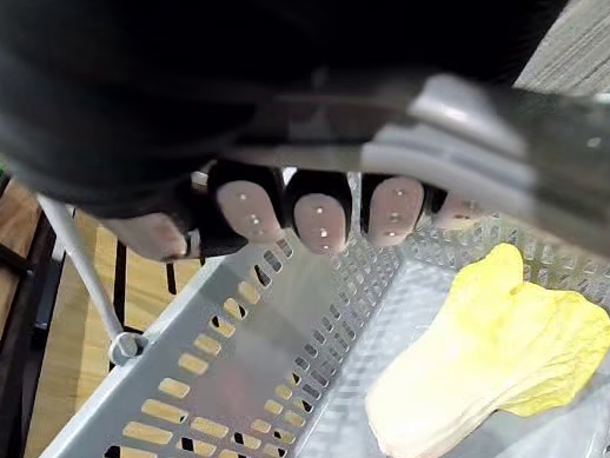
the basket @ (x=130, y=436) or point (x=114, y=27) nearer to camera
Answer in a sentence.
Comparing the basket @ (x=130, y=436) with point (x=114, y=27), the nearer to the camera is point (x=114, y=27).
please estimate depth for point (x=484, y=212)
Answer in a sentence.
Measured from the camera, point (x=484, y=212) is 70 millimeters away.
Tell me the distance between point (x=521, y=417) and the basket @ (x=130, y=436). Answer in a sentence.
The estimated distance from the basket @ (x=130, y=436) to point (x=521, y=417) is 237 millimeters.
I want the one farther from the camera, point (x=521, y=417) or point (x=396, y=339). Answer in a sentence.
Comparing point (x=521, y=417) with point (x=396, y=339), the object at greater depth is point (x=396, y=339).
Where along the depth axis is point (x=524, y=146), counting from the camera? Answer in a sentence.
Along the camera's viewing axis, point (x=524, y=146) is 54 millimeters out.
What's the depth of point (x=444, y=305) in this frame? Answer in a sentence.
In camera coordinates, point (x=444, y=305) has a depth of 276 millimeters.
